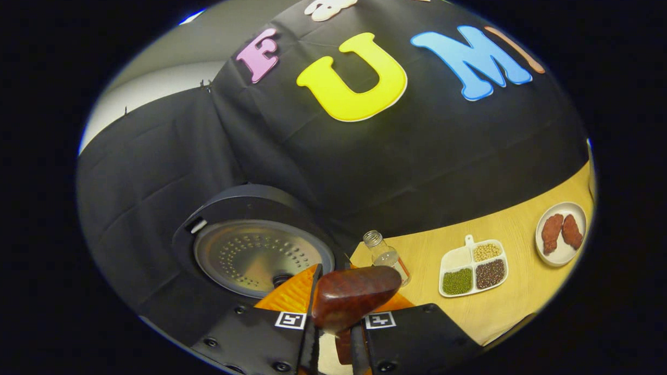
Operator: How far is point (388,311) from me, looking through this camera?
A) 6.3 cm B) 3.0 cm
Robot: A)
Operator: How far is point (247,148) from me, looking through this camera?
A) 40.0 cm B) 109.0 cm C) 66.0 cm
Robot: C)
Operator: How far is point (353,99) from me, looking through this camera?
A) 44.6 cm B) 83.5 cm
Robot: A)
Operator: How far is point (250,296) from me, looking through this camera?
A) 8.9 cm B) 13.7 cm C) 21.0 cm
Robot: C)
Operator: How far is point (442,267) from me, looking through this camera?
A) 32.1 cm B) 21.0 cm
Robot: A)
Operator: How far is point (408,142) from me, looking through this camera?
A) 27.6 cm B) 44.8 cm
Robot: B)
